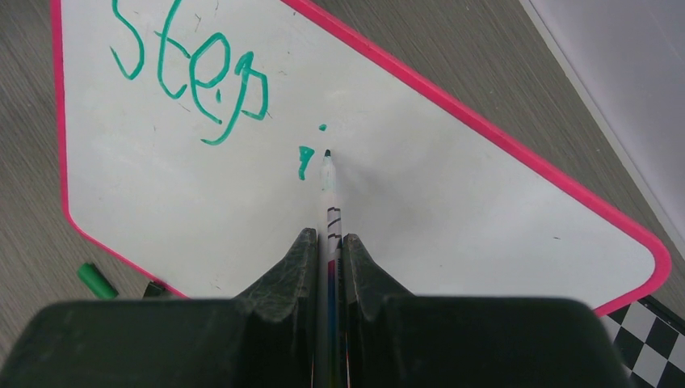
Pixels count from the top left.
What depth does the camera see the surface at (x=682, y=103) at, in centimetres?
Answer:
About 38.5 cm
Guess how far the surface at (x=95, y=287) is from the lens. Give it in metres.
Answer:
About 0.326 m
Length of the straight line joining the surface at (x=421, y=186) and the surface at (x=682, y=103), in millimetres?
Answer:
About 403 mm
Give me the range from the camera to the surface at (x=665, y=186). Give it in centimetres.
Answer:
About 44.6 cm
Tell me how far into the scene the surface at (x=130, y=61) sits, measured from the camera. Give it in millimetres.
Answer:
About 194 mm
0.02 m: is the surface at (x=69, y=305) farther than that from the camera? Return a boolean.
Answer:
True
